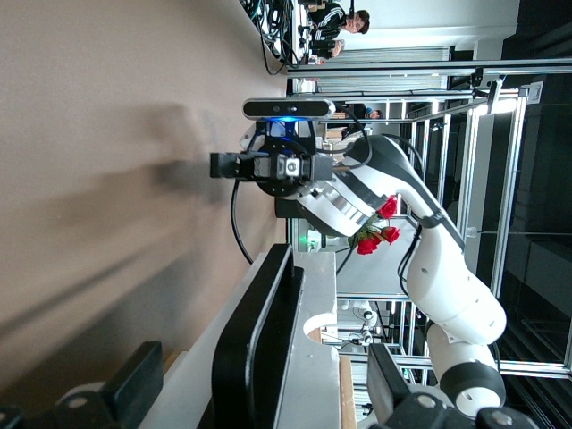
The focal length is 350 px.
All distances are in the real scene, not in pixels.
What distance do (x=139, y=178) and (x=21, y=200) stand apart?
0.133 metres

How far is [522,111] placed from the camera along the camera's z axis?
1730mm

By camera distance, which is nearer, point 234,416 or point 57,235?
point 234,416

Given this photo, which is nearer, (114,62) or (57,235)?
(57,235)

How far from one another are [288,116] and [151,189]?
167mm

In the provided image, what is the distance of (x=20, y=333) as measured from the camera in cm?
20.3

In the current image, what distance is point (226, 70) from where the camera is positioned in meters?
0.600

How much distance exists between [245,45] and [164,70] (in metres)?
0.413

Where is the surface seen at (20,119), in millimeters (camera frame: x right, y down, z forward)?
(-157, -58, 200)

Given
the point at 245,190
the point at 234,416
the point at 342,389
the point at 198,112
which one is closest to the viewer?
the point at 234,416

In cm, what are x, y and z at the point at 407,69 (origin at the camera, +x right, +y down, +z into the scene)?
(42.0, -53.0, 122.2)

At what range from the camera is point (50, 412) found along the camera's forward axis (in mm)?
103

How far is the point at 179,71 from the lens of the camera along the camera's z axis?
1.351ft

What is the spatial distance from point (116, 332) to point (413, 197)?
1.413ft

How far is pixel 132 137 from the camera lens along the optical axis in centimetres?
31.8

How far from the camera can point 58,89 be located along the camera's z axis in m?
0.229

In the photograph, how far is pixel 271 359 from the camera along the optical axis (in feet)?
0.569
